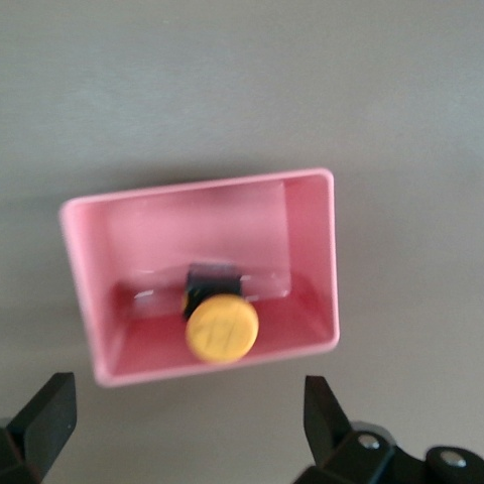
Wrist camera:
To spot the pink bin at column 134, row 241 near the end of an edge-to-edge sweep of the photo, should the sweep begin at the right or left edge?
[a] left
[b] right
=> b
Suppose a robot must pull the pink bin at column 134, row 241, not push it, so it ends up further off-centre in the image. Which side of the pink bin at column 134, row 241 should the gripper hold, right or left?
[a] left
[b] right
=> a
